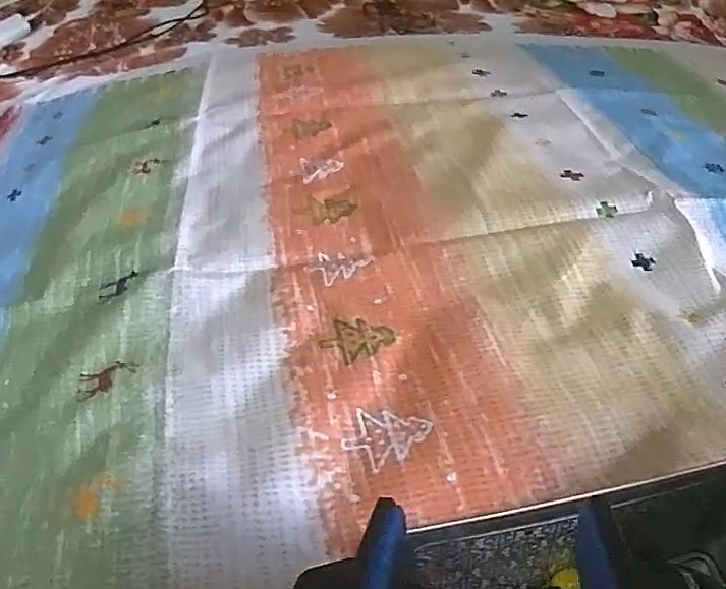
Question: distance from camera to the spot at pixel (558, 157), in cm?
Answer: 48.5 cm

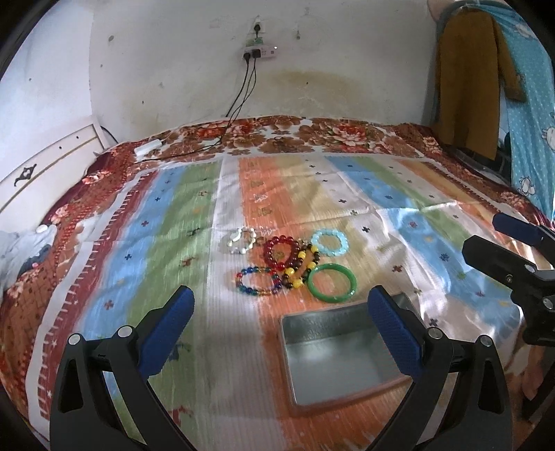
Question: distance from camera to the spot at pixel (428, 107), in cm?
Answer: 102.6 cm

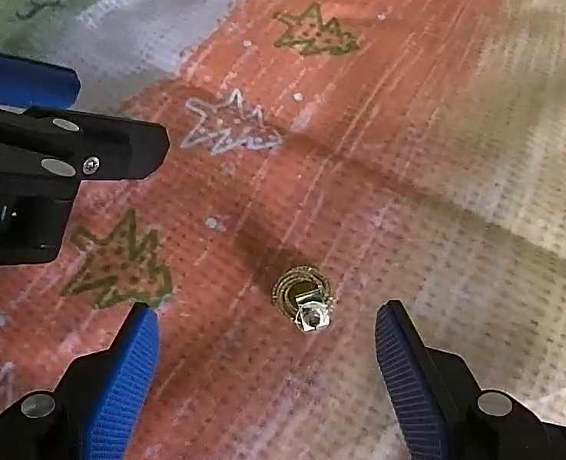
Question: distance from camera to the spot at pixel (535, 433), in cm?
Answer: 6.9 cm

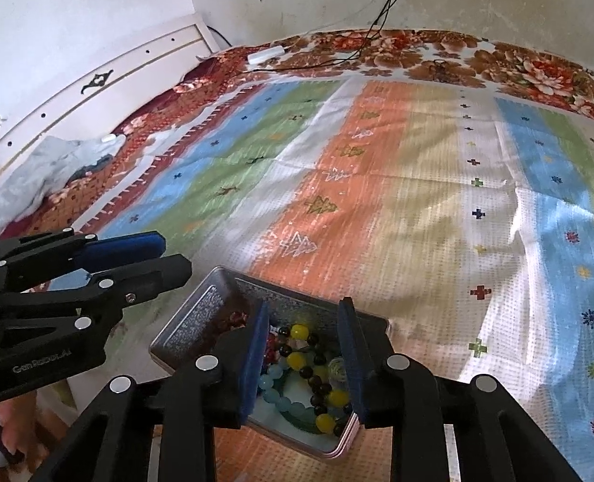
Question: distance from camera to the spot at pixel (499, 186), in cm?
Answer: 30.4 cm

